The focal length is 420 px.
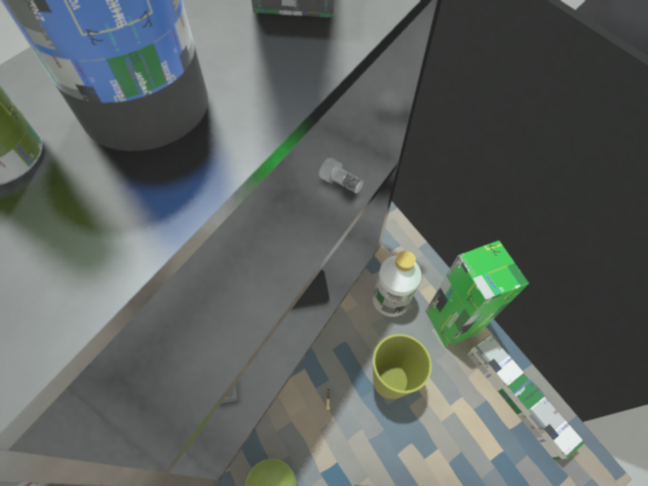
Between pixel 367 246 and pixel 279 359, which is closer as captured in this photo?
pixel 279 359

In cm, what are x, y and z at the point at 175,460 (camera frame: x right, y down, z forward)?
(-14.5, 21.3, 41.3)

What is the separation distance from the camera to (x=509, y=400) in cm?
68.1

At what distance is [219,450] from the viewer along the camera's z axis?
638mm

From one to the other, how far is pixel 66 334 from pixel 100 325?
0.65 inches

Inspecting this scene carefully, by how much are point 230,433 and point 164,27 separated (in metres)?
0.591

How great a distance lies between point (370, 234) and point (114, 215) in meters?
0.583

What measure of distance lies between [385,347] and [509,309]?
29.35 inches

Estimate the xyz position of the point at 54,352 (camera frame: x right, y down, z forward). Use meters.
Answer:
(-0.133, 0.054, 0.209)

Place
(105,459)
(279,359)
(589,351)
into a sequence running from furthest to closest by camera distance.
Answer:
(589,351) > (279,359) > (105,459)

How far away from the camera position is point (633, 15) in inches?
67.62

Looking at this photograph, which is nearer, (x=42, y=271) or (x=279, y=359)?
(x=42, y=271)

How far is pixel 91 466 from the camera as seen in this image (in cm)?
27.6

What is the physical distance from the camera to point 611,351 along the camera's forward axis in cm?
97.2

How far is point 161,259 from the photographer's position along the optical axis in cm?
23.6

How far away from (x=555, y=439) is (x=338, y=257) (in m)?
0.449

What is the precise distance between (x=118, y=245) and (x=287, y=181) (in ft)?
1.182

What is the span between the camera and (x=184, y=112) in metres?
0.273

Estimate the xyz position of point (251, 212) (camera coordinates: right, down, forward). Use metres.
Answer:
(-0.096, -0.040, 0.557)

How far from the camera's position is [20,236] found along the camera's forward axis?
24.2 cm

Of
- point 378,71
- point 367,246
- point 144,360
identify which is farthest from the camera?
point 367,246

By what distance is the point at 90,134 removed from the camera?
27.6 cm
